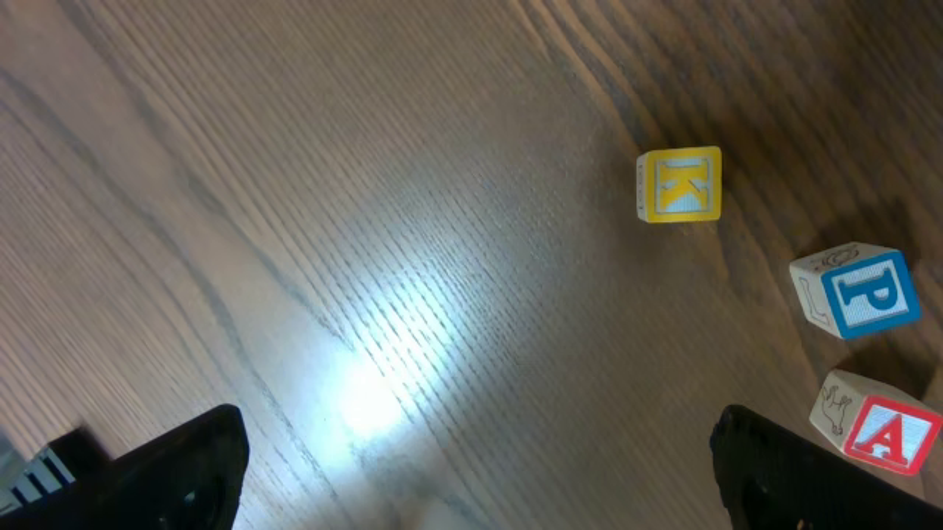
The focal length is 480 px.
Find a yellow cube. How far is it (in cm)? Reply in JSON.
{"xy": [675, 171], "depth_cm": 19.8}
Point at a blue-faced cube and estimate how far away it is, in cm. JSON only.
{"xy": [852, 284], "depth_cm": 19.1}
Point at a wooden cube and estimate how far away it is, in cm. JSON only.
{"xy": [873, 420], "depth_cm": 19.7}
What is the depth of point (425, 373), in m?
0.27
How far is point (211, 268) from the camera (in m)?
0.29
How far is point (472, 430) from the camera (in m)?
0.27
